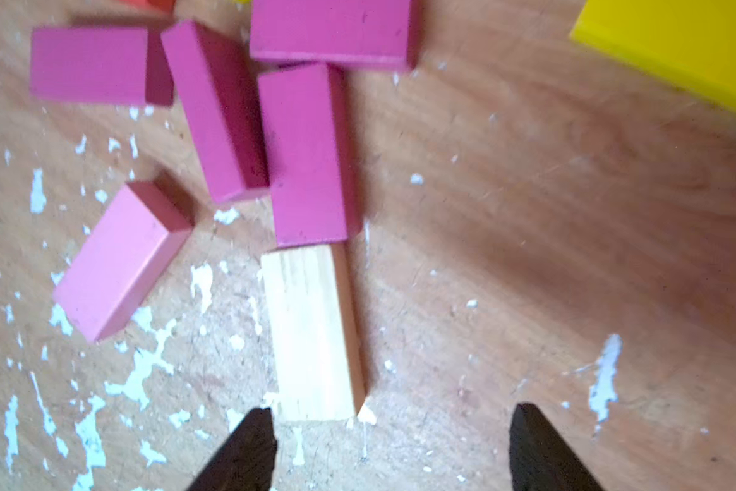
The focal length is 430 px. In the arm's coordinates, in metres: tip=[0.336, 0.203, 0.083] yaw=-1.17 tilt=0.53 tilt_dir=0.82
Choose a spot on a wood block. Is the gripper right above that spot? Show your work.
Wood block: at (313, 330)
Where the gripper would land: (440, 337)
Gap right in the image ≈ -0.047 m
Gap up in the image ≈ 0.002 m
Image right, in the arm's axes = (cos(yaw), sin(yaw)) = (cos(-1.17), sin(-1.17)) = (0.390, -0.921)
Image up, in the arm's axes = (-sin(yaw), cos(yaw)) = (0.921, 0.390)
Move = gap right × image right + gap up × image up = -0.047 × (0.390, -0.921) + 0.002 × (0.921, 0.390) = (-0.016, 0.044) m
New position = tip + move = (0.336, 0.203) + (-0.016, 0.044) = (0.320, 0.247) m
Length of the move = √((-0.016)² + 0.044²) = 0.047 m
Lined up (within 0.02 m)? 0.047 ≥ 0.02, so no
